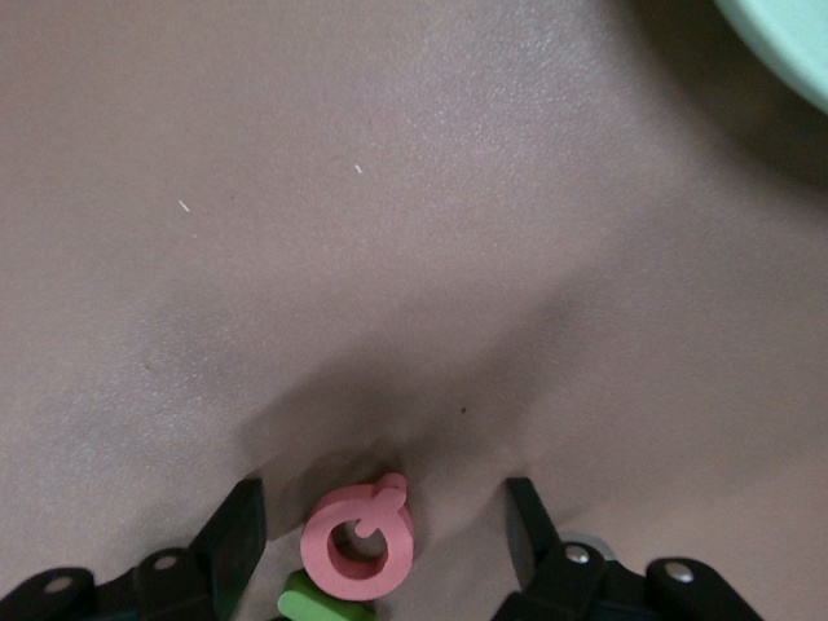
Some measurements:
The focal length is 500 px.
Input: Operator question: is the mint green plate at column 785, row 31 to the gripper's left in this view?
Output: Nope
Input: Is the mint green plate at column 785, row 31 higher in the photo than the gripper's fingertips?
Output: Yep
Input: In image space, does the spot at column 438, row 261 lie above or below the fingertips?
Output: Above
